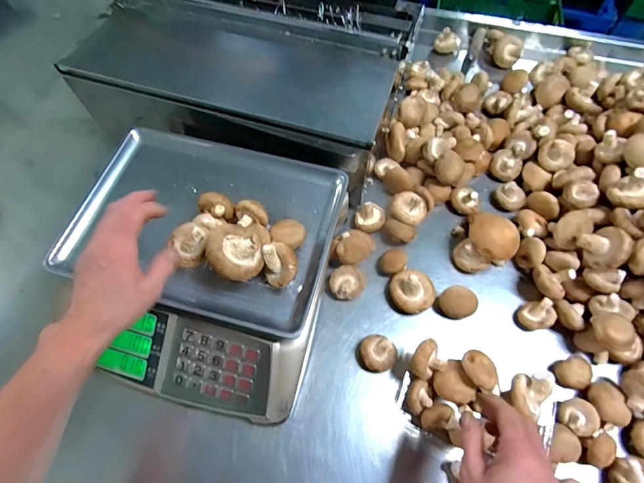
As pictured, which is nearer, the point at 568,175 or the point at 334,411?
the point at 334,411

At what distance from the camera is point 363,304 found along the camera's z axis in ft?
1.810

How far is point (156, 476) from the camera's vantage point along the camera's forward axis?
587mm

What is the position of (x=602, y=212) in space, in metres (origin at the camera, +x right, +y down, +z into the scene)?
(0.412, -0.042, 0.545)

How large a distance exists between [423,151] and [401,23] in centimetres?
20.2

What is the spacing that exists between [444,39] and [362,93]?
0.394 metres

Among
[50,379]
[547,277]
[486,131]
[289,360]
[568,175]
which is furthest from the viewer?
[486,131]

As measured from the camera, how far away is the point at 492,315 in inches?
22.58

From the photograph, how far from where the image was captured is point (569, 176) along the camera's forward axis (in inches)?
22.65

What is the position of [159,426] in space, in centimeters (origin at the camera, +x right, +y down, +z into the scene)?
(-26.0, 29.6, 59.5)

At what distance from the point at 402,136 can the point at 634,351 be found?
17.72 inches

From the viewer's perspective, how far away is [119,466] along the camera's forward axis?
1.886ft

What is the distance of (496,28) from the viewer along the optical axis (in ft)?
2.600

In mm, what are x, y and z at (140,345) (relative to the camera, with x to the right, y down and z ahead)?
(-232, 133, 475)

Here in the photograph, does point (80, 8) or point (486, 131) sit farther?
point (80, 8)

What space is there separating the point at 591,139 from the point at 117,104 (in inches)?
32.50

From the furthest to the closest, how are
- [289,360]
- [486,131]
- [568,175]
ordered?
1. [486,131]
2. [568,175]
3. [289,360]

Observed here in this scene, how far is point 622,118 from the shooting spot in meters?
0.603

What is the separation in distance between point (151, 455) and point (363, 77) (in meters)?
0.668

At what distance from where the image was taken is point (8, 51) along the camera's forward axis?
36.77 inches

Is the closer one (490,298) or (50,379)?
(50,379)

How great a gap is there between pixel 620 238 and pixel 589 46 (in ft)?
1.630

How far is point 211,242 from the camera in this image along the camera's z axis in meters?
0.392
